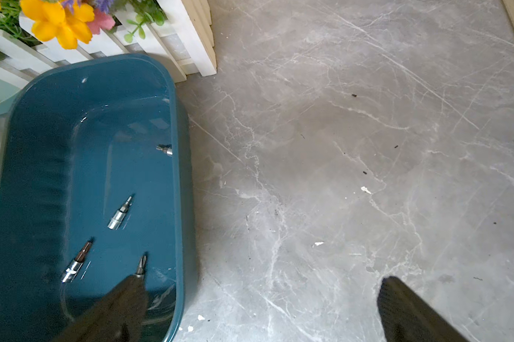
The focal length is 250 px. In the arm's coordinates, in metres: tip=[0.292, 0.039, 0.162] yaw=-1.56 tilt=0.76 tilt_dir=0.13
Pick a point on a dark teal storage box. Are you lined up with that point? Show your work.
Dark teal storage box: at (94, 114)
Where the gripper would land, going straight down: (276, 250)
Offset right in the picture ≈ -0.213 m
Offset up in the picture ≈ 0.136 m
Picture right, in the arm's axes = (cos(yaw), sin(yaw)) = (cos(-1.56), sin(-1.56)) = (0.011, -1.000)
Picture up, in the arm's axes = (-sin(yaw), cos(yaw)) = (1.000, 0.011)
Move = offset right × picture right + offset up × picture up = -0.213 × (0.011, -1.000) + 0.136 × (1.000, 0.011) = (0.134, 0.214) m
Goal = tip + move = (0.292, 0.039) + (0.134, 0.214) = (0.426, 0.253) m
Length of the move = √(0.134² + 0.214²) = 0.252 m
Lined up (within 0.02 m)? 0.252 ≥ 0.02, so no
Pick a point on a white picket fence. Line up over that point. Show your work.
White picket fence: at (178, 43)
Where the gripper would land, going straight down: (276, 250)
Offset right in the picture ≈ -0.093 m
Offset up in the picture ≈ 0.184 m
Picture right, in the arm's axes = (cos(yaw), sin(yaw)) = (cos(-1.56), sin(-1.56)) = (0.011, -1.000)
Picture up, in the arm's axes = (-sin(yaw), cos(yaw)) = (1.000, 0.011)
Move = offset right × picture right + offset up × picture up = -0.093 × (0.011, -1.000) + 0.184 × (1.000, 0.011) = (0.183, 0.095) m
Goal = tip + move = (0.292, 0.039) + (0.183, 0.095) = (0.475, 0.134) m
Length of the move = √(0.183² + 0.095²) = 0.206 m
Lined up before moving (within 0.02 m)? 0.206 ≥ 0.02, so no
